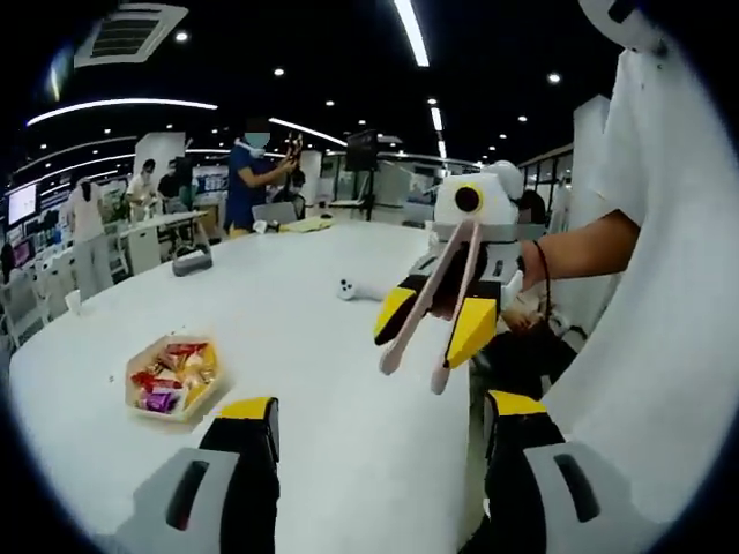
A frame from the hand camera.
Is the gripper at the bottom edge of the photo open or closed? Open
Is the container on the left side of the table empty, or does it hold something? It holds a number of colourful wrapped items.
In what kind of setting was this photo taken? It was taken in a large indoor room resembling an office or exhibition space, with a dark ceiling and bright lights.
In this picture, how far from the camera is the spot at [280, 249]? about 101.2cm
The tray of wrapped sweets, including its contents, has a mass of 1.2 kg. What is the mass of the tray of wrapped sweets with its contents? 1.2 kg
